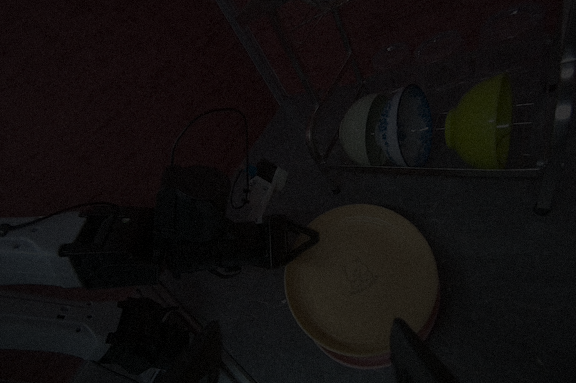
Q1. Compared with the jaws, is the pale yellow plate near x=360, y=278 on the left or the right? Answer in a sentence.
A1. To line up with the pale yellow plate near x=360, y=278, the gripper must shift right.

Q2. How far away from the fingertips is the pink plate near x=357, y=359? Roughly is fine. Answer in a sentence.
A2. From the fingertips, the distance to the pink plate near x=357, y=359 comes to 25 cm.

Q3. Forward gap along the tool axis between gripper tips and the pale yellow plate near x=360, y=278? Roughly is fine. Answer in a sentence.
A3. In the pointing direction, the distance still to close between the jaws and the pale yellow plate near x=360, y=278 is 20 cm.

